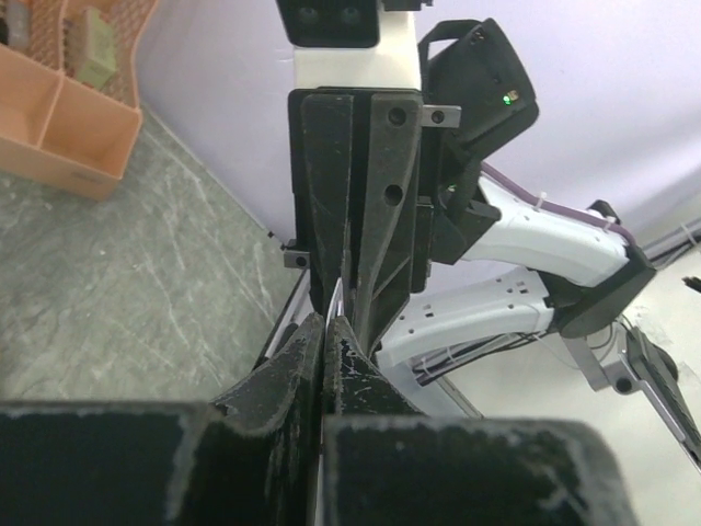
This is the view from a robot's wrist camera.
Depth-wise, the point at [288, 250] or the point at [52, 124]: which comes first? point at [288, 250]
From this vantage point, how far off is the point at [21, 89] in mm? A rough figure will do. Leave out the unit. 452
camera to the point at [210, 487] distance pls
Use mm. A rough figure will do. Leave out the unit. 37
How far back from the lens is the point at [493, 101] in mm? A rough figure will do. Leave out the unit. 276
I want to know how far the point at [478, 36] is from the camera. Use mm. A rough figure will do. Leave out the unit. 271
From the camera, how far is the point at [562, 388] in mm? A rough figure will do. Leave out the unit. 1108
Roughly how far is the point at [478, 36] from the point at [21, 89] in the actual scene in mm? A rough figure will do. Leave out the unit. 434
